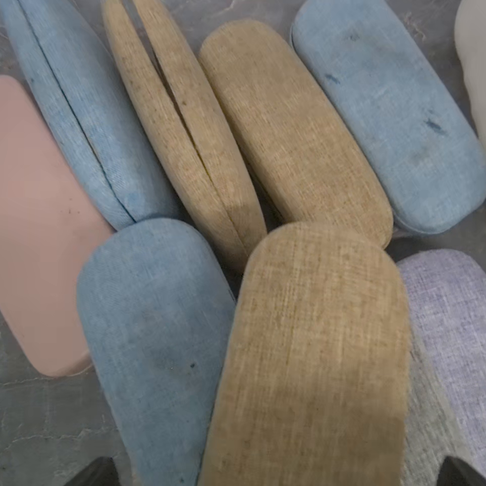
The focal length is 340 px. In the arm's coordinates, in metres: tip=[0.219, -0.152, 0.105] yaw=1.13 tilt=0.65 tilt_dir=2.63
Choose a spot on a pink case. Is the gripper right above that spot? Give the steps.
Pink case: pixel (25, 218)
Going straight down, the gripper lands at: (279, 469)
Error right in the picture ~ -0.130 m
Error up in the picture ~ 0.093 m
Picture right, in the arm's axes = (cos(yaw), sin(yaw)) = (cos(1.13), sin(1.13)) = (0.427, 0.904)
Picture up, in the arm's axes = (-sin(yaw), cos(yaw)) = (-0.904, 0.427)
Move = error right * picture right + error up * picture up = -0.130 * (0.427, 0.904) + 0.093 * (-0.904, 0.427) = (-0.140, -0.078) m
Target = tip + move = (0.219, -0.152) + (-0.140, -0.078) = (0.079, -0.230) m
Length of the move = sqrt((-0.140)**2 + (-0.078)**2) = 0.160 m
Lined up (within 0.02 m)? 0.160 >= 0.02, so no
